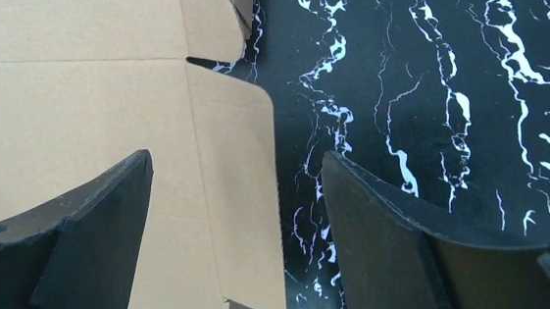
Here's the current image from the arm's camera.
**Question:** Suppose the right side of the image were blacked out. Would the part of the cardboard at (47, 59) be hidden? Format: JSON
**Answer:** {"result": "no"}

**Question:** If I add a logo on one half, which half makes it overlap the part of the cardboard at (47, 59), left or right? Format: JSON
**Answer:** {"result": "left"}

